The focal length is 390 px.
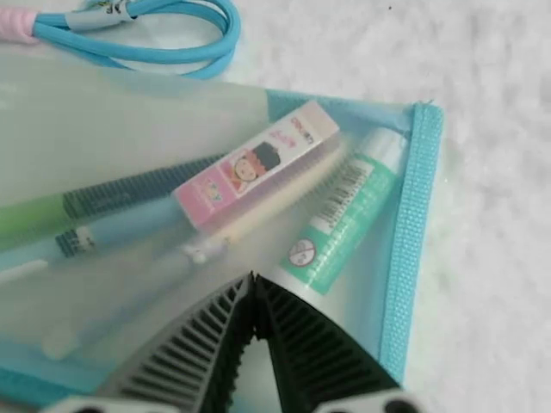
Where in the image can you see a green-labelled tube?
(343, 215)

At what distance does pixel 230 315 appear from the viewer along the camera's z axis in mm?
107

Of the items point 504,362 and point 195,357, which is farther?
point 504,362

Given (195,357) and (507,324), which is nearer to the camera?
(195,357)

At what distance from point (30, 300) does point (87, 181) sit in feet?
0.185

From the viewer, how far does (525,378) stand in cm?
14.7

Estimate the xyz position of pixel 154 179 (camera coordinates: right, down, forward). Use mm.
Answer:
(-56, -14, 179)

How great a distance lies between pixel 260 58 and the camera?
20.7 cm

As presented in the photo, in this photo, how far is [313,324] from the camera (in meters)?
0.104

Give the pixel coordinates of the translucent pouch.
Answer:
(416,197)

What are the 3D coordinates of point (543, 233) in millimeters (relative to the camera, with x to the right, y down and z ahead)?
(112, 10, 162)

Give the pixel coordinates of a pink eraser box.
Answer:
[259, 163]

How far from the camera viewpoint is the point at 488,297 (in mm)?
157

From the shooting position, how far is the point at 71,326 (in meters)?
0.158

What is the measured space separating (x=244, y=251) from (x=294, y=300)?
5.3 centimetres

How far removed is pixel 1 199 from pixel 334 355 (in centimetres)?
17.2

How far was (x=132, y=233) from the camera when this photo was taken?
16.8 cm

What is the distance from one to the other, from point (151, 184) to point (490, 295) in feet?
0.499

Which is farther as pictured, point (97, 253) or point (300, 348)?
point (97, 253)

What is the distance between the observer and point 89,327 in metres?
0.158
